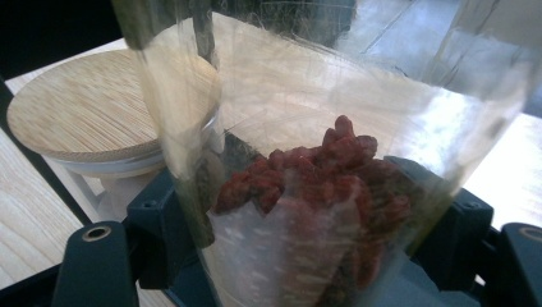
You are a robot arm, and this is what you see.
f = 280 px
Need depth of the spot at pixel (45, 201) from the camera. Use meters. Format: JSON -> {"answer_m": 0.165}
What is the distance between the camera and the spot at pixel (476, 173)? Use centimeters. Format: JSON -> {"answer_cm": 19.5}
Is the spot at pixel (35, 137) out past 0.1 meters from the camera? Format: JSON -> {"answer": false}
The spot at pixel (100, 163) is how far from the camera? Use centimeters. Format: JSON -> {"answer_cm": 6.5}
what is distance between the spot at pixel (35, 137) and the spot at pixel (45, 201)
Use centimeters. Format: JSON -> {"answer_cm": 13.2}
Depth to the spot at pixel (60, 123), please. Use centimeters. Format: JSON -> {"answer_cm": 6.8}
